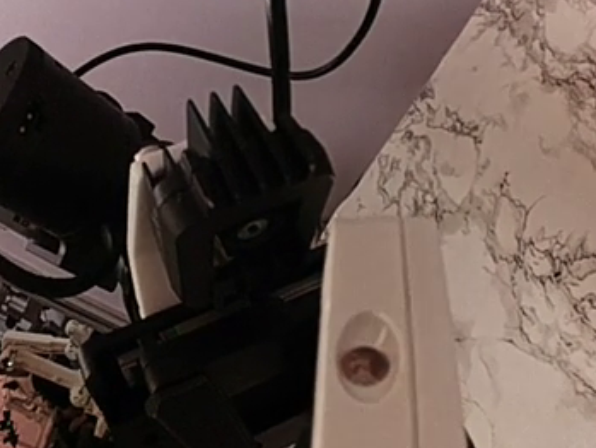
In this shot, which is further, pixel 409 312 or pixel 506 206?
pixel 506 206

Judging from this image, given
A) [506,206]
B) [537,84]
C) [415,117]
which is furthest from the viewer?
[415,117]

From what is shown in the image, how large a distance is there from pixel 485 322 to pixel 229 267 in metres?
0.252

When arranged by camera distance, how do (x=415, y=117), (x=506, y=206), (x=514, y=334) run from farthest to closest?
(x=415, y=117), (x=506, y=206), (x=514, y=334)

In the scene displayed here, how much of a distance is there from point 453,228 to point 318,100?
12.44 inches

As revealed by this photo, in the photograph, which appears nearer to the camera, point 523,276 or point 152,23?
point 523,276

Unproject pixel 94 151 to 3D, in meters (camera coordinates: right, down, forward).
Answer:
(-0.072, -0.024, 0.199)

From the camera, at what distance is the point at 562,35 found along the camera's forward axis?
43.7cm

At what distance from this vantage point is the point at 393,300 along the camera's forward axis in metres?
0.070

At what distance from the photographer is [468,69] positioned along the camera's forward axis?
56.7 centimetres

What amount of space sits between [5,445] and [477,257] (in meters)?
3.902

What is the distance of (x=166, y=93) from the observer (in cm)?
70.2

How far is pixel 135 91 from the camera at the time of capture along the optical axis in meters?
0.698

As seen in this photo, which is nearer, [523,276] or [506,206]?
[523,276]

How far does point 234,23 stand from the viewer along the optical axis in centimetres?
67.2

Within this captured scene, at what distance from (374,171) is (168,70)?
277mm

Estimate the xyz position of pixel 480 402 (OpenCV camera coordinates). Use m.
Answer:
(0.113, 0.116, 0.352)

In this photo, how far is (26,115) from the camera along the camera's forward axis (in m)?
0.179

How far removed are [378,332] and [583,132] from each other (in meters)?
0.364

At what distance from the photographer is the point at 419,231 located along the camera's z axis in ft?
0.253

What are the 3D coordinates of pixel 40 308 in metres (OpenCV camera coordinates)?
(-0.490, 0.169, 1.046)

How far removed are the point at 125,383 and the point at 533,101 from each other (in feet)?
1.270

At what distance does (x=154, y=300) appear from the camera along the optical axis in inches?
7.55
